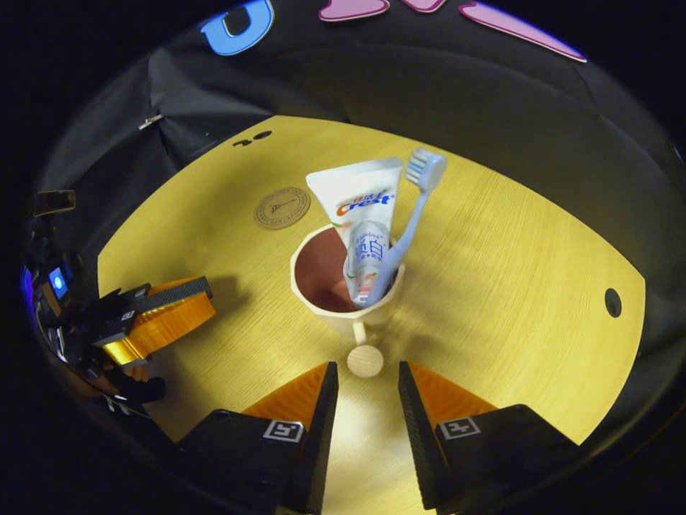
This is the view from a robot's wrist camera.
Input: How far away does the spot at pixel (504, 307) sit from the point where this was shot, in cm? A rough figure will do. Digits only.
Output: 20
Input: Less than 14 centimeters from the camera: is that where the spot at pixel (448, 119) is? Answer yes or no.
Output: No.
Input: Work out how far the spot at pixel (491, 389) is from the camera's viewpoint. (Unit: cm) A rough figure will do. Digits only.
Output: 15
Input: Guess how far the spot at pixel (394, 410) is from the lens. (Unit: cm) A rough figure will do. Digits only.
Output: 16
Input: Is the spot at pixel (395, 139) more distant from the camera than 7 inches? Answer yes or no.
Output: Yes.
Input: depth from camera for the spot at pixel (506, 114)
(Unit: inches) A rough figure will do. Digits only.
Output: 8
